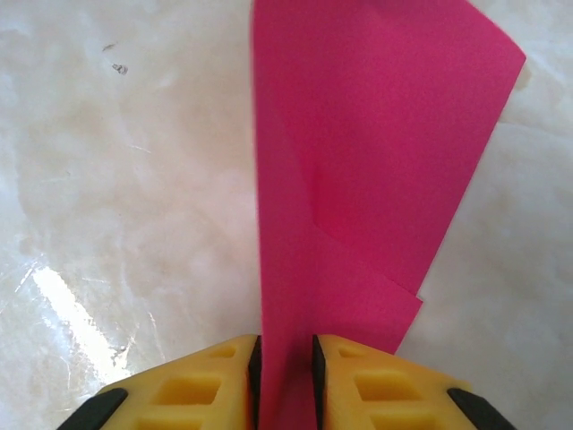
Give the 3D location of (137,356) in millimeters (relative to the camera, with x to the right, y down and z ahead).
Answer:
(-44, 40, 102)

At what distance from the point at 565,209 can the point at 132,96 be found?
0.151 m

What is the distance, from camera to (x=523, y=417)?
0.333 feet

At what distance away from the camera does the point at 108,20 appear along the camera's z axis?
5.00 inches

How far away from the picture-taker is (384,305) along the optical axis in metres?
0.107

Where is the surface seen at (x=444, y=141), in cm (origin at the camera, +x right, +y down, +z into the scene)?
(5.3, -2.6, 11.8)

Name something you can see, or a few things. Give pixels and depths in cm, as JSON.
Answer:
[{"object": "paper", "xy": [376, 134], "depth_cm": 11.7}]

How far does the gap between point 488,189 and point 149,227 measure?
0.112 meters

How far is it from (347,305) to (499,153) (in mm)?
74

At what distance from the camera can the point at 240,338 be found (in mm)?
86

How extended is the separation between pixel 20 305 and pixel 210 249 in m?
0.059

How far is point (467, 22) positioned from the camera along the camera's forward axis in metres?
0.127

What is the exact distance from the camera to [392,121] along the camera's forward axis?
11.8 cm

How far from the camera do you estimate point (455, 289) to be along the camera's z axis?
109mm

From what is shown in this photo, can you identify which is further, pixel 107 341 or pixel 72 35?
pixel 72 35

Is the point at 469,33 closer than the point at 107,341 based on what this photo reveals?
No

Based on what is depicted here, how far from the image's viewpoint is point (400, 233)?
0.112 metres
